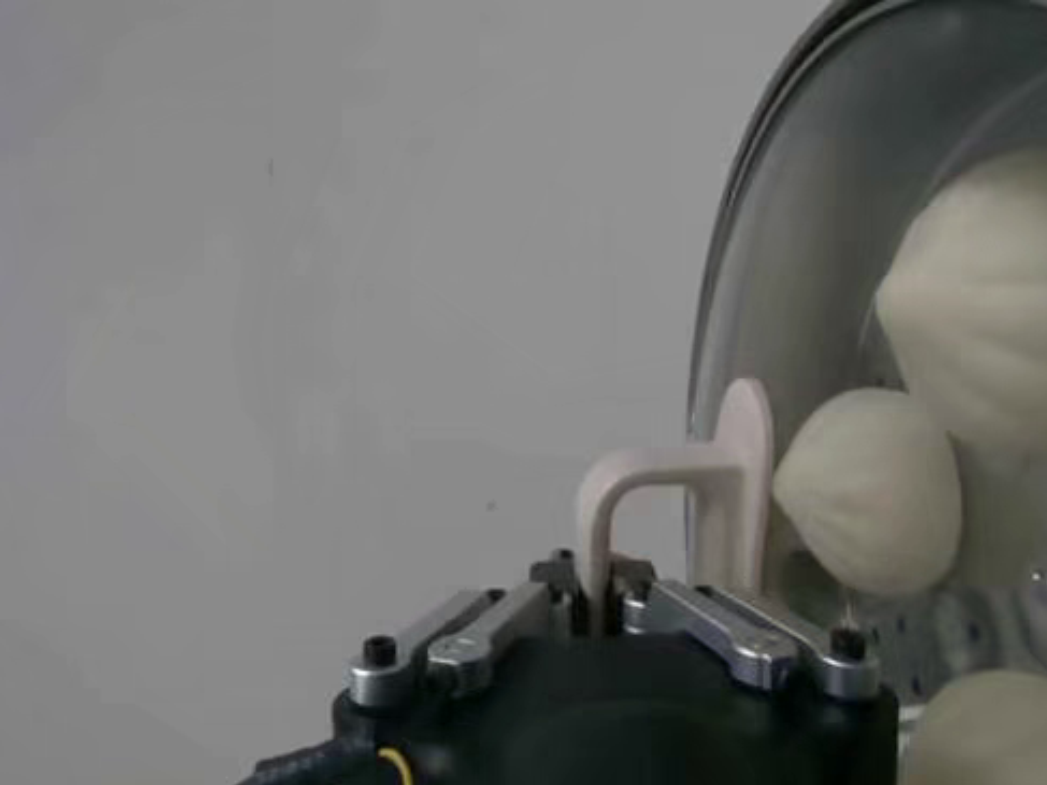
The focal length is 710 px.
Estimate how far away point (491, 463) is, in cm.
49.3
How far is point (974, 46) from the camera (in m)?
0.184
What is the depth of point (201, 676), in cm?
51.5
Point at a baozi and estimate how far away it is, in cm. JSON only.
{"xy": [1037, 300], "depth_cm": 15.8}
